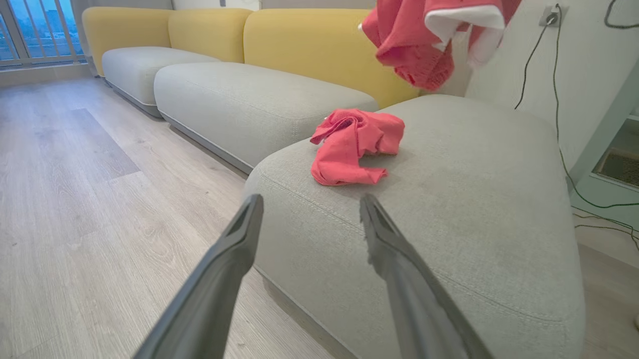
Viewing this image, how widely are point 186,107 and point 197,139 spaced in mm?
161

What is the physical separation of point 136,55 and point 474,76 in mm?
2087

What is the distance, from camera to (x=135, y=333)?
0.50 m

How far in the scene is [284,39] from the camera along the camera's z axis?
55.05 inches

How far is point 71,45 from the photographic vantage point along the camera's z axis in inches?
98.98

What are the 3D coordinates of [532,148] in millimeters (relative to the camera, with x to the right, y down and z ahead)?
(536, -56, 586)

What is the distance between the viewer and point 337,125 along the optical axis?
1.409 feet

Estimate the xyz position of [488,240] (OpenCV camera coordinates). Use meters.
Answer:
(0.231, 0.094, 0.321)

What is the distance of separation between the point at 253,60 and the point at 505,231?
1701 millimetres

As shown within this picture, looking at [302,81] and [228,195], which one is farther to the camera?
[302,81]

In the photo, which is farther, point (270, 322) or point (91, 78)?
point (91, 78)

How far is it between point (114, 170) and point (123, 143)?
1.018 feet

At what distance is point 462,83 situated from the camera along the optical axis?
1.19 meters

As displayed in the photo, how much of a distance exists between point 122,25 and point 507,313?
2953 mm

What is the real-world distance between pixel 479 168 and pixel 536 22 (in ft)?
3.47

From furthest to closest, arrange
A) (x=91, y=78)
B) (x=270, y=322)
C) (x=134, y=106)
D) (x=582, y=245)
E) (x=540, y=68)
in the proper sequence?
1. (x=91, y=78)
2. (x=134, y=106)
3. (x=540, y=68)
4. (x=582, y=245)
5. (x=270, y=322)

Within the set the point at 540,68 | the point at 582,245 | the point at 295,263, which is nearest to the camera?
the point at 295,263

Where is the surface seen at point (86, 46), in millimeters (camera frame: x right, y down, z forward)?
(-2458, -1338, 2470)

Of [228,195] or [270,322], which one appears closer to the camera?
[270,322]

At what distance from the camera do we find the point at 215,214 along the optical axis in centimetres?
85.2

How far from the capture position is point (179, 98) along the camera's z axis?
118.5 centimetres

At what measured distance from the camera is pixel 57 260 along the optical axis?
0.63 metres

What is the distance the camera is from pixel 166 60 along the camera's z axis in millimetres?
1477
